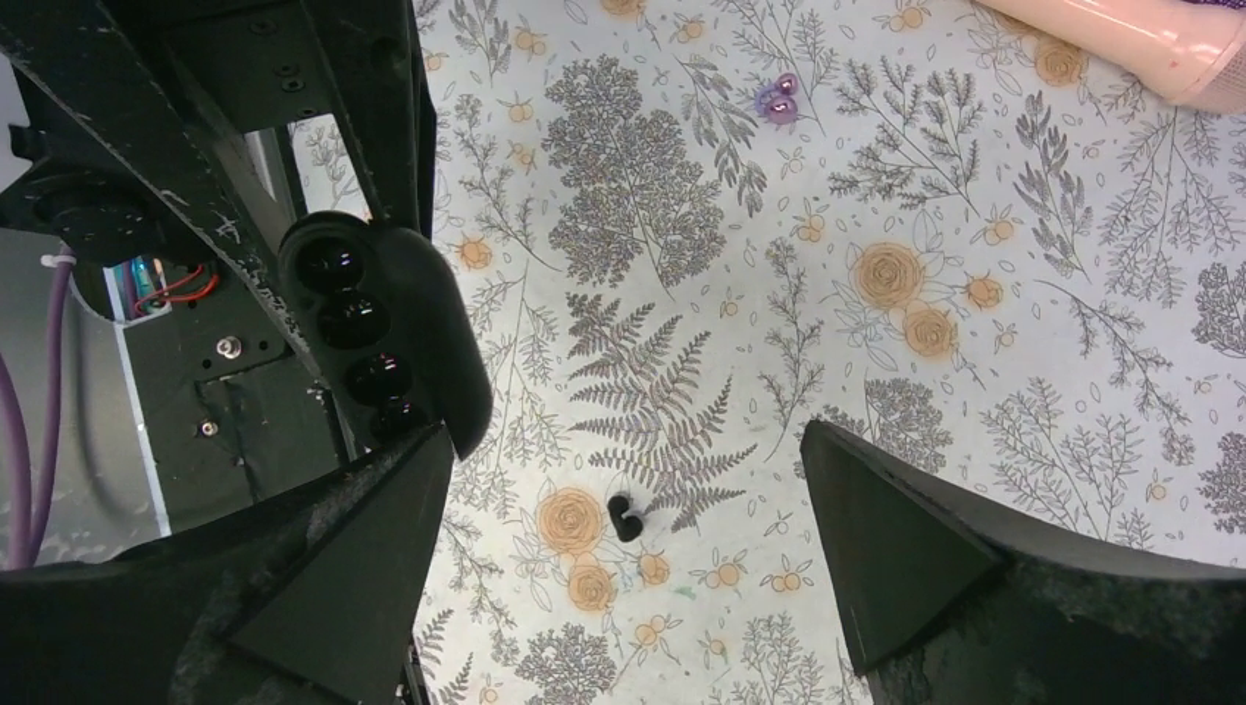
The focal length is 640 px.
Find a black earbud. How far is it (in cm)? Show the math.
Position in the image: (629, 525)
Edges: (614, 496), (635, 538)
Apparent size = √((635 - 614)² + (538 - 496)²) = 47 px
Real size ≈ 2.7 cm
Distance from the camera = focal length · real size / apparent size = 640 · 2.7 / 47 = 36.8 cm
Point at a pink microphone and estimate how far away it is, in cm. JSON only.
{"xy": [1174, 40], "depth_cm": 32.9}
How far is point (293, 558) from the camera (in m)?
0.08
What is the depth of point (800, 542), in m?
0.37
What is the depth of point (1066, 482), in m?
0.36
